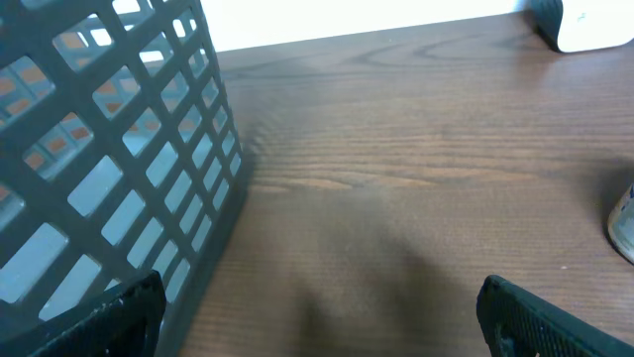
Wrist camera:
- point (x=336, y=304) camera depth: 228 millimeters
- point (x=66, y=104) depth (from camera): 119 millimeters
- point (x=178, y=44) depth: 184 millimeters
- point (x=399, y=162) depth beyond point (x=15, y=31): 212 millimeters
